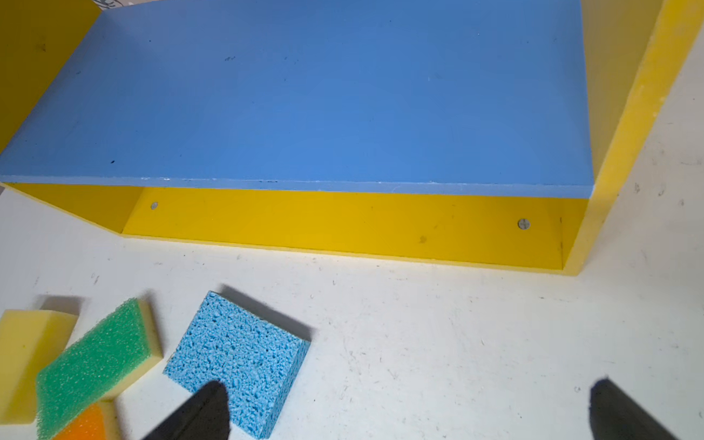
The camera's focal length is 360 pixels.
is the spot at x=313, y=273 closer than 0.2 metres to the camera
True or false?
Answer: False.
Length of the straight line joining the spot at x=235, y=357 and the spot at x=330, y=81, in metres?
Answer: 0.243 metres.
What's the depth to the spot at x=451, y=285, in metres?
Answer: 0.314 metres.
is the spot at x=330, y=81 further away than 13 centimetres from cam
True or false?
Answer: True.
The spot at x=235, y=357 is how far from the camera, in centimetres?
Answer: 35.5 centimetres.
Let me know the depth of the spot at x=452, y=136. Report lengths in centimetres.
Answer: 20.2 centimetres.
